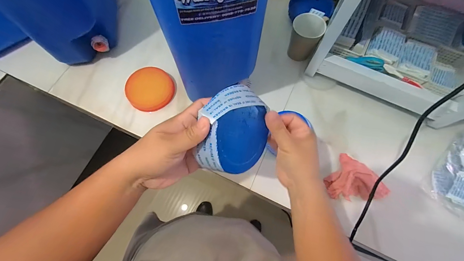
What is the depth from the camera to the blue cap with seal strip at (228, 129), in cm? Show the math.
Opposite edges: (236, 83), (236, 173)
Actual size parallel to the image plane ≈ 12.9 cm
Size in the image = 173 − 83 = 90 px
Focal length ≈ 210 px
Distance = focal length × actual size / size in the image = 210 × 12.9 / 90 = 30.1 cm
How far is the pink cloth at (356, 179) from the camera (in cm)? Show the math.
Opposite edges: (326, 190), (389, 190)
Actual size parallel to the image plane ≈ 14.3 cm
Size in the image = 389 − 326 = 63 px
Distance = focal length × actual size / size in the image = 210 × 14.3 / 63 = 47.7 cm
